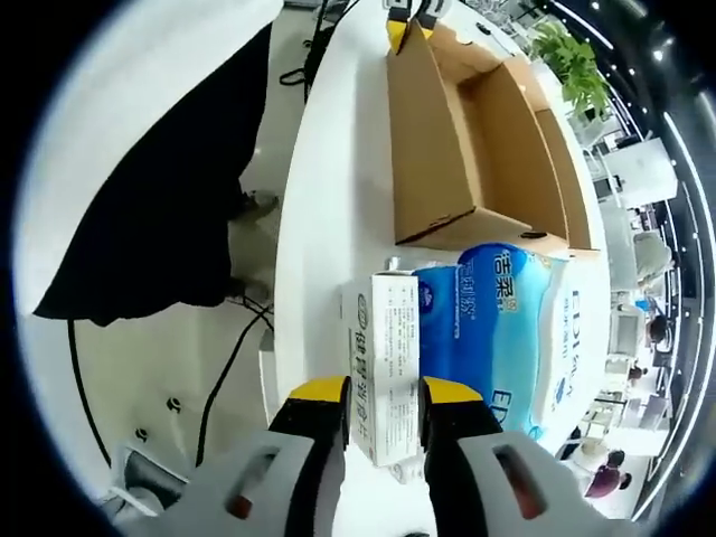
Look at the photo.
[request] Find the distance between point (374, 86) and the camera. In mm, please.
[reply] 212 mm.
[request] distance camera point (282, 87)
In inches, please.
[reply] 34.5 in or so.
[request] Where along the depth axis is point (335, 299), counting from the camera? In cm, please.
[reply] It's 17.3 cm away.
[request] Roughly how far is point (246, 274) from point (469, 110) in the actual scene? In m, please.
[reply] My estimate is 0.818 m.
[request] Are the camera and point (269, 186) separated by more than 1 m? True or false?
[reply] false
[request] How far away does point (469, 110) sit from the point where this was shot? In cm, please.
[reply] Around 27.0 cm.
